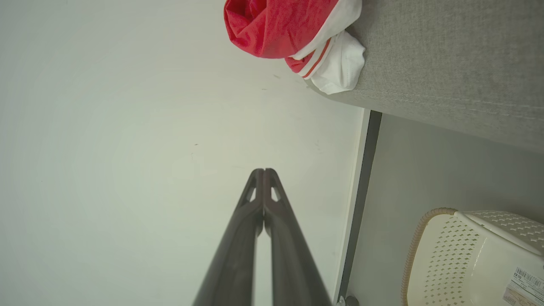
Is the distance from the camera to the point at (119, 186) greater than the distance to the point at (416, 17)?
Yes

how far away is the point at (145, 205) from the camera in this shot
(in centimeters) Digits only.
67.9

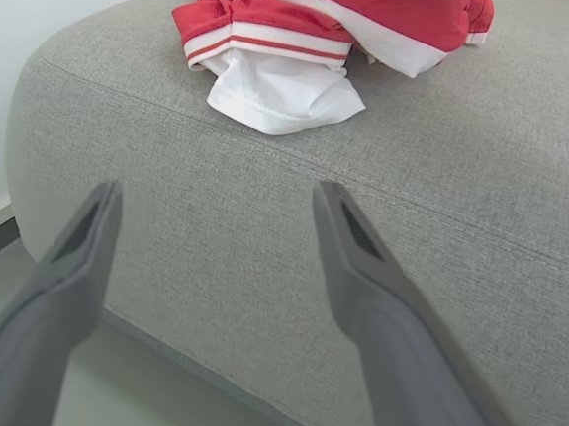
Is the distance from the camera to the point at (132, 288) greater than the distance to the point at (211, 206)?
Yes

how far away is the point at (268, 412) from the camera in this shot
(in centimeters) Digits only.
43.0

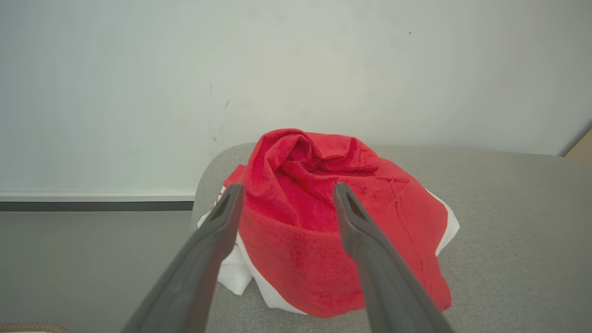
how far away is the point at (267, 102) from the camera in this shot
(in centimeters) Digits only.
49.7

